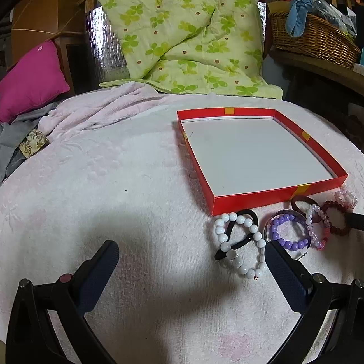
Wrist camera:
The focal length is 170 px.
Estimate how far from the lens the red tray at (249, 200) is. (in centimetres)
Roughly 17.9 centimetres
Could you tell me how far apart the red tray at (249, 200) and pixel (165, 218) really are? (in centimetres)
Roughly 9.9 centimetres
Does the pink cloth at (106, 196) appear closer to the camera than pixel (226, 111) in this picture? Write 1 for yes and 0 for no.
1
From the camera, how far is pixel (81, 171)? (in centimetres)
Roughly 27.7 centimetres
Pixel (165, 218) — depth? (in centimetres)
Roughly 19.8 centimetres
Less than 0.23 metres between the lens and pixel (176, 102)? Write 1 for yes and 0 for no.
0
